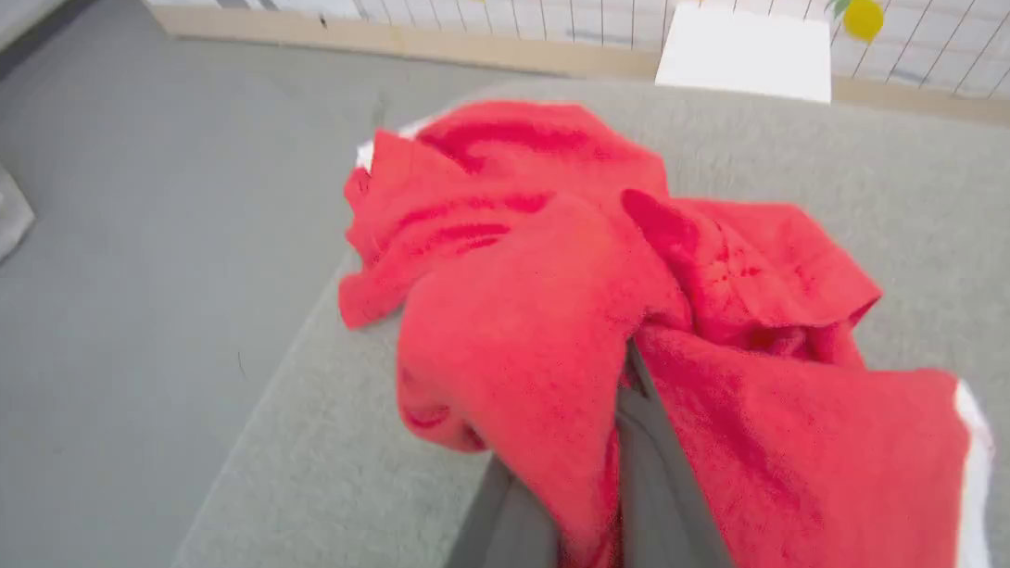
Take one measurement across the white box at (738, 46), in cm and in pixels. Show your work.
Real size ~ 22.4 cm
Edges: (667, 39), (831, 57)
Apparent size = sqrt((831 - 667)**2 + (57 - 39)**2) = 165 px
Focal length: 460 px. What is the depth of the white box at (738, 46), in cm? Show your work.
Depth = focal length * real size / apparent size = 460 * 22.4 / 165 = 62.4 cm
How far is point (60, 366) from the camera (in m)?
0.670
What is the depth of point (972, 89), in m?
0.657
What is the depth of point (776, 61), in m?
0.613
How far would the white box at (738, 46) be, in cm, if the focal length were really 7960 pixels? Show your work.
Depth = focal length * real size / apparent size = 7960 * 22.4 / 165 = 1080.6 cm
